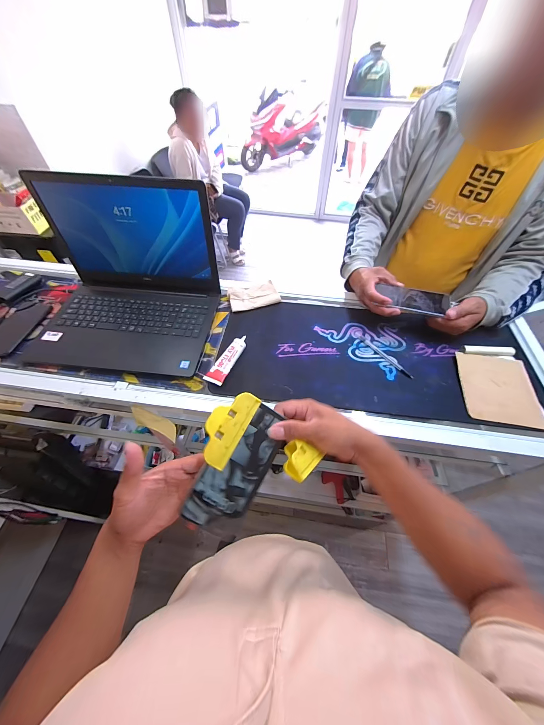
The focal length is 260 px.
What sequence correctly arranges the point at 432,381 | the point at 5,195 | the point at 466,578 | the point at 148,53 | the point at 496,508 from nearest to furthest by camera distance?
the point at 466,578, the point at 432,381, the point at 5,195, the point at 496,508, the point at 148,53

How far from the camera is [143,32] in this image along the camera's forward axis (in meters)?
1.565

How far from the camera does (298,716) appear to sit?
155 mm

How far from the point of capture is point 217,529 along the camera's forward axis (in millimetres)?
1245

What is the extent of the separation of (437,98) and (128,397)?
96.7 centimetres

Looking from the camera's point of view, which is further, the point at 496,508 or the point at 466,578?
the point at 496,508

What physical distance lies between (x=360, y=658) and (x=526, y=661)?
0.138 m

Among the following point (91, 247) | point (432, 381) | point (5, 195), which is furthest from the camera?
point (5, 195)

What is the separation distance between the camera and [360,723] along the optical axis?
15.7 cm

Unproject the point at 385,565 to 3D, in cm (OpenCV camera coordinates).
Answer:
(50.8, 90.7, 115.9)

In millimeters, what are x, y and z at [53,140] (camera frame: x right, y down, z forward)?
(-1079, -1098, 1281)

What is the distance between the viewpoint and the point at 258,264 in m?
2.436

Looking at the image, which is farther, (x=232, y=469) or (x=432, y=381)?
(x=432, y=381)

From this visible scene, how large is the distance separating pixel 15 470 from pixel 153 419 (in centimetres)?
90.6

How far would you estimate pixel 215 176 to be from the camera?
2.055 meters

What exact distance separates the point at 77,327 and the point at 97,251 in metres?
0.187

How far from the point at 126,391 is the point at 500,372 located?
30.07 inches

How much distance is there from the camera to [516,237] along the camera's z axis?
2.146 feet

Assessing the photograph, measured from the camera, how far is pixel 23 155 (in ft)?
2.987

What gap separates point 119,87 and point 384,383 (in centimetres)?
221.9

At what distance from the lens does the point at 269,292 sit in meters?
0.677

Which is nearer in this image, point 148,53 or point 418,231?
point 418,231

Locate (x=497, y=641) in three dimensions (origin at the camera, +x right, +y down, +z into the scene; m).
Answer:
(0.195, 0.241, 0.224)
